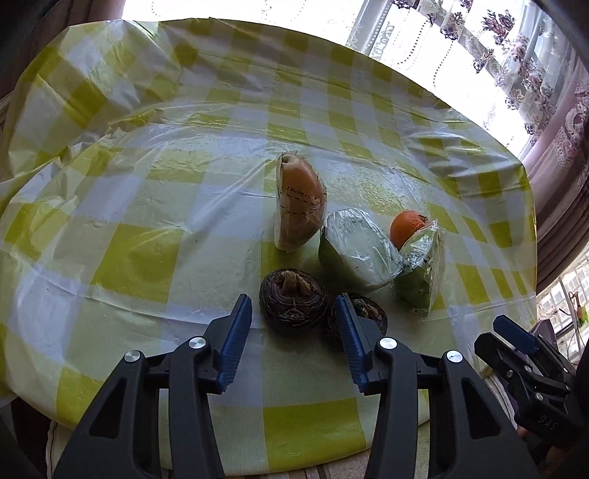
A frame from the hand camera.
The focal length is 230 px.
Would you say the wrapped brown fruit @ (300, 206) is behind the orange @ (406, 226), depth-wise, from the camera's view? No
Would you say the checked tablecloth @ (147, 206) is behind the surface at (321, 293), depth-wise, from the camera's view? Yes
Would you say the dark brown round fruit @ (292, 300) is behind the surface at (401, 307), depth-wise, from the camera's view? No
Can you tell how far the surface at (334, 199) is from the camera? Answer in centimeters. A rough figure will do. It's roughly 22 centimeters from the lens.
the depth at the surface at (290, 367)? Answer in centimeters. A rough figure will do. Roughly 12 centimeters.
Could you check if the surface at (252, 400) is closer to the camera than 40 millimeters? No
